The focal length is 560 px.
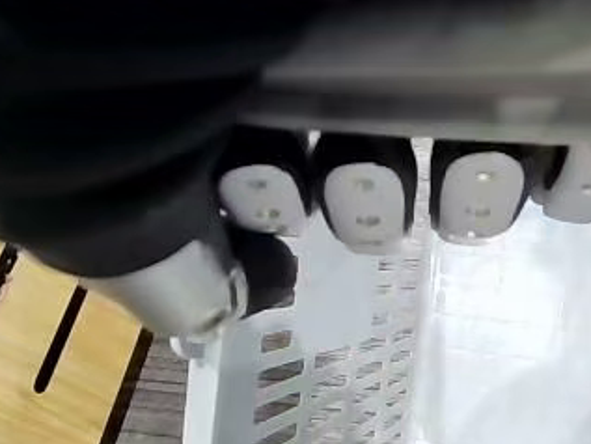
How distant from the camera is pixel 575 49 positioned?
0.179ft

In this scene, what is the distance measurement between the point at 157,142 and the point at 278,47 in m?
0.02

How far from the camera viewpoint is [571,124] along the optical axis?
0.06 m

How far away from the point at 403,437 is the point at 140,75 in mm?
326

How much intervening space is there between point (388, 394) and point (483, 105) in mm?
274

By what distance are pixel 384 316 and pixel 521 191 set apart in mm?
221

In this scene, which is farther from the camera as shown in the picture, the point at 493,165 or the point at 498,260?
the point at 498,260

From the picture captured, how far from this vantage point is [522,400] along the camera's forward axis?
13.24 inches

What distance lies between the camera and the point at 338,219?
0.09 metres

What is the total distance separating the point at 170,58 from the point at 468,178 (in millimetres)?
45

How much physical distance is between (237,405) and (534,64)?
179mm

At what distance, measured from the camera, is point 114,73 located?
2.25 inches

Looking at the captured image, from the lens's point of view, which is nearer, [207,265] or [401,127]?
[401,127]

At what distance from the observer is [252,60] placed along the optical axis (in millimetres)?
63

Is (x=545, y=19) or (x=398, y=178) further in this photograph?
(x=398, y=178)

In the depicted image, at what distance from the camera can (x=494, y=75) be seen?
0.06 meters

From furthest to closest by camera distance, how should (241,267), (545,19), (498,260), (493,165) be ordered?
1. (498,260)
2. (241,267)
3. (493,165)
4. (545,19)

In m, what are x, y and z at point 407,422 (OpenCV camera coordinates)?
(0.070, 0.125, 0.338)

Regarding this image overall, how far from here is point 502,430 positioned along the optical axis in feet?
1.12

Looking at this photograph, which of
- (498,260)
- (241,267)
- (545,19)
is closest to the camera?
(545,19)

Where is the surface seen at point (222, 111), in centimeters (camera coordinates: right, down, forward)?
(-0.8, -1.3, 6.7)

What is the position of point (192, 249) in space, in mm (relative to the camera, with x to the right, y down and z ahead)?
(-15, 4, 86)

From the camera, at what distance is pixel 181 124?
0.212 ft
